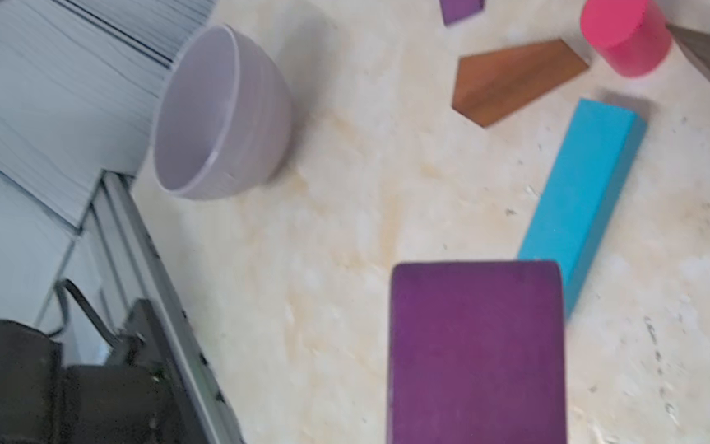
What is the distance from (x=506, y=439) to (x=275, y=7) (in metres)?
0.472

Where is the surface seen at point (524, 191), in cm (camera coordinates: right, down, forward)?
(8.5, -1.4, 26.1)

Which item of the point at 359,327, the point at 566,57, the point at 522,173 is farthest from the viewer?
the point at 359,327

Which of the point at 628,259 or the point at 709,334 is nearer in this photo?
the point at 709,334

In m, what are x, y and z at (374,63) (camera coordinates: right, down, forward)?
(0.017, -0.098, 0.376)

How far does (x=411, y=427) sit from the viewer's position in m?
0.083

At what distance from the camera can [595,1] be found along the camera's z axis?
213mm

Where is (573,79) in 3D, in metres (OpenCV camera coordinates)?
(0.107, -0.064, 0.251)

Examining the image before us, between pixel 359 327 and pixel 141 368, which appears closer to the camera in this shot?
pixel 359 327

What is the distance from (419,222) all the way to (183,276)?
10.70 inches

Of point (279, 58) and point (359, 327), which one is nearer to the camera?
point (359, 327)

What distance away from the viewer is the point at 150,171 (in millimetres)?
628

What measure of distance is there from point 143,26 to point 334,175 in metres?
0.371

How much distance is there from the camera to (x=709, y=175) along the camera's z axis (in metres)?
0.192

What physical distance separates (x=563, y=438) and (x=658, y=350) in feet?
0.492

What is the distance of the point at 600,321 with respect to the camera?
218mm

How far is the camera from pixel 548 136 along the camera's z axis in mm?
256

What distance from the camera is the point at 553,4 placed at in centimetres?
26.9

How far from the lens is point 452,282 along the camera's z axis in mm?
85

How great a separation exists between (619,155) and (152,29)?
0.564m

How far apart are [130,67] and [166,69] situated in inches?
1.34

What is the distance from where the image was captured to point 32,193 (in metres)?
0.694

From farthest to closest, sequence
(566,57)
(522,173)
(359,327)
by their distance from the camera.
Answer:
(359,327) → (522,173) → (566,57)
